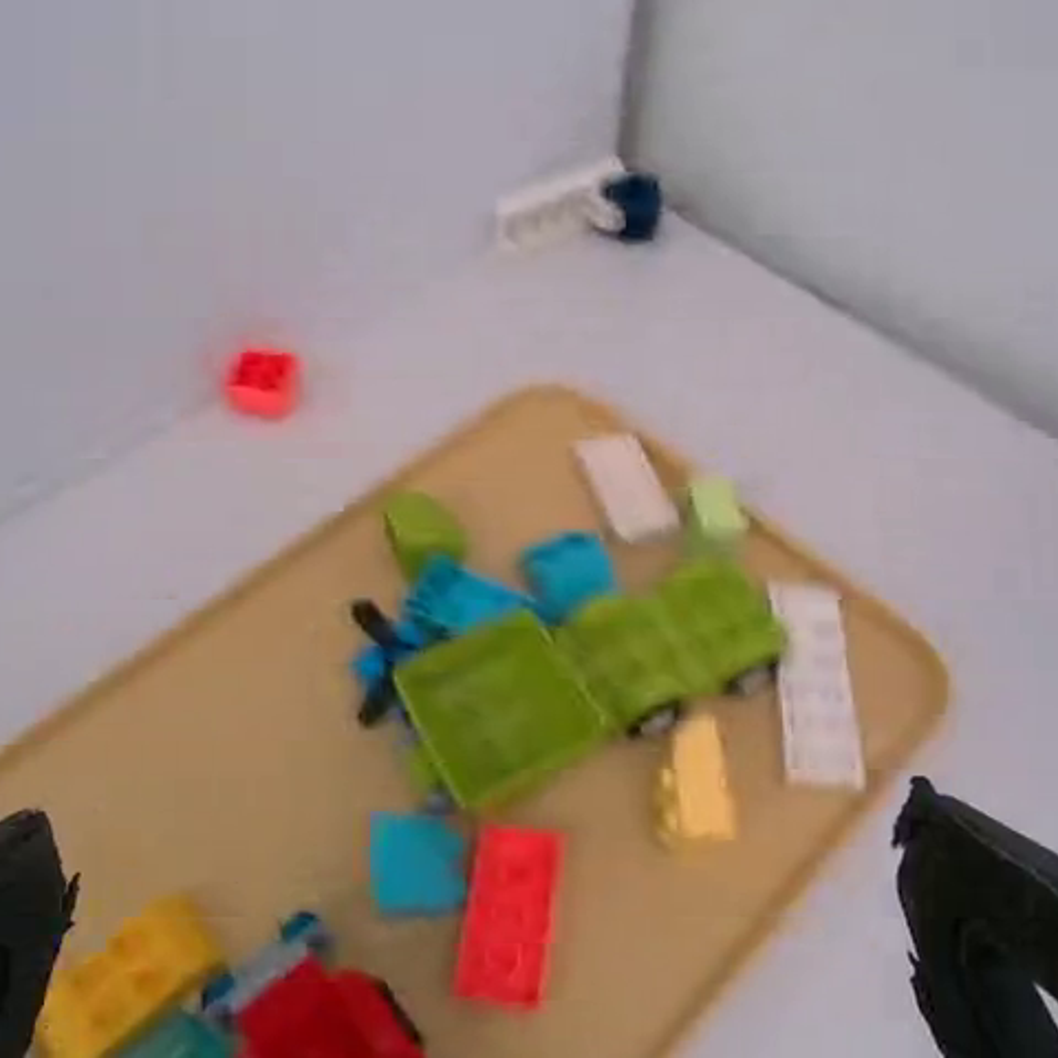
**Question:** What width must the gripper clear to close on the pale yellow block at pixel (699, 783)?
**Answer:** 27 mm

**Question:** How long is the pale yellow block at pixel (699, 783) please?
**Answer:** 46 mm

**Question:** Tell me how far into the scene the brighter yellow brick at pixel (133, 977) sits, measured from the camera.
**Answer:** 302 mm

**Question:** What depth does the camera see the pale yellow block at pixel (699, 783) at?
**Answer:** 332 mm

